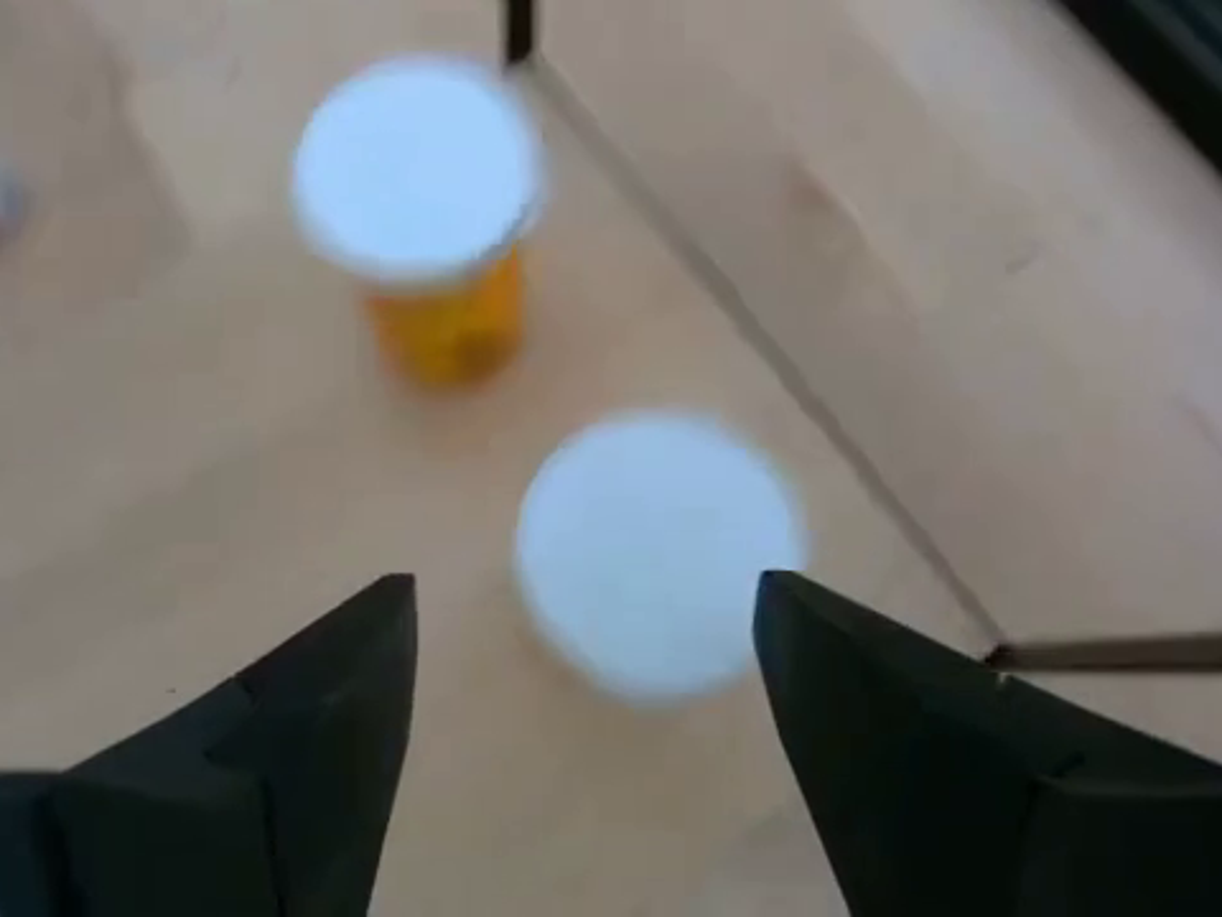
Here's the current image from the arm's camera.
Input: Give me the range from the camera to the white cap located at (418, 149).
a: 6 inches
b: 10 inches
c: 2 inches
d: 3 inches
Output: a
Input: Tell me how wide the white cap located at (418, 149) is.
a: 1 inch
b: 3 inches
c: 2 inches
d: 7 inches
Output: c
